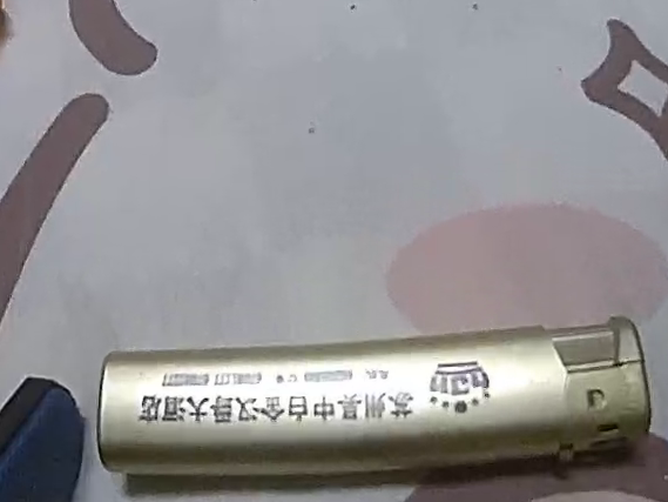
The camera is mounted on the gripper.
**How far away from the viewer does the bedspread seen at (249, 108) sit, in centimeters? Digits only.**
14.1

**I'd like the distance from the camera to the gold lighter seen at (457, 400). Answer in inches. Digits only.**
3.8

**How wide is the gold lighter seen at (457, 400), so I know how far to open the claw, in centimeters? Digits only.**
1.9

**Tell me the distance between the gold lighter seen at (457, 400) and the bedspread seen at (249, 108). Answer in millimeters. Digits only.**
72

